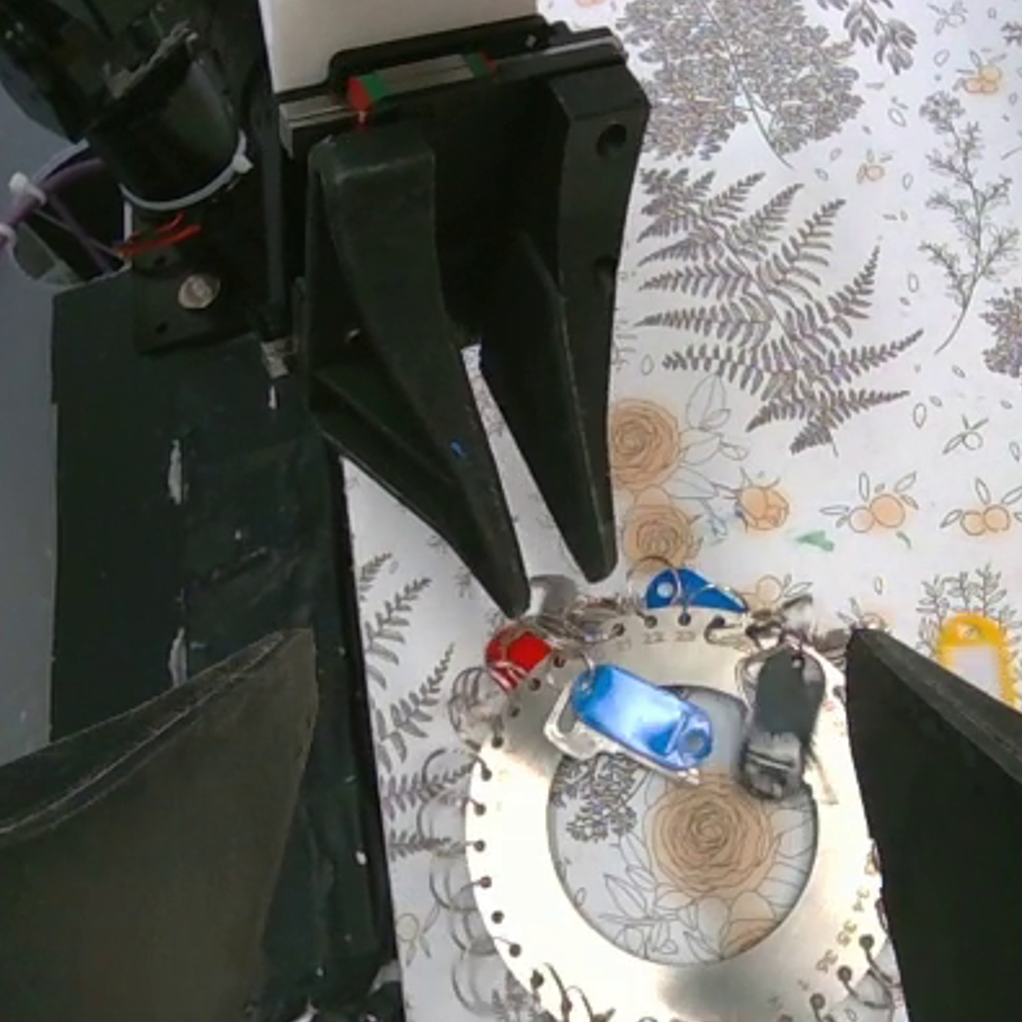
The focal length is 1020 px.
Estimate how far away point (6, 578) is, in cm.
41.9
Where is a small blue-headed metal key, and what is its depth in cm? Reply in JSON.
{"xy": [611, 710], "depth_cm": 33.5}
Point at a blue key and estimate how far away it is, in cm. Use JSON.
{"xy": [674, 586], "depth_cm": 36.2}
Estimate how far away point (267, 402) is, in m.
0.43
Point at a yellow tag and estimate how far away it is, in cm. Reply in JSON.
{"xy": [974, 650], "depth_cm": 33.4}
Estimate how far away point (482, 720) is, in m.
0.35
